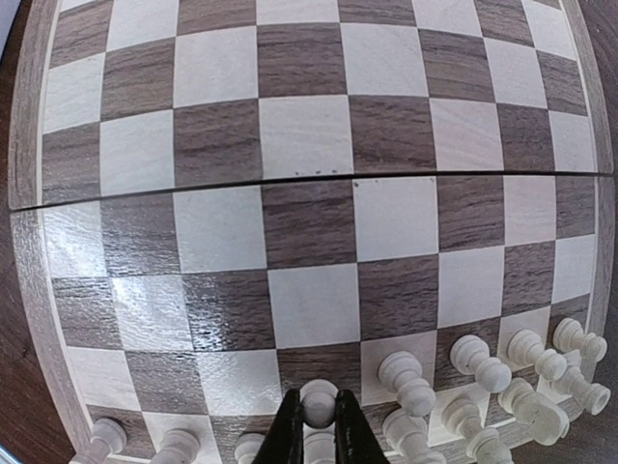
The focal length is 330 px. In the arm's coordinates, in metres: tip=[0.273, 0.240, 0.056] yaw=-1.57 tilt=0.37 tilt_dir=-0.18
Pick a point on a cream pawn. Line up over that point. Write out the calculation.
Cream pawn: at (319, 391)
Where the gripper would land: (319, 405)
Error right in the image ~ 0.000 m
Error up in the image ~ 0.008 m
Image right, in the arm's axes = (cos(yaw), sin(yaw)) = (cos(-1.57), sin(-1.57)) = (0.001, -1.000)
Image up, in the arm's axes = (-sin(yaw), cos(yaw)) = (1.000, 0.001)
Move = error right * image right + error up * image up = 0.000 * (0.001, -1.000) + 0.008 * (1.000, 0.001) = (0.008, 0.000) m
Goal = tip + move = (0.273, 0.240) + (0.008, 0.000) = (0.281, 0.240) m
Length of the move = sqrt(0.008**2 + 0.000**2) = 0.008 m
Already lined up (within 0.02 m)? 0.008 < 0.02, so yes
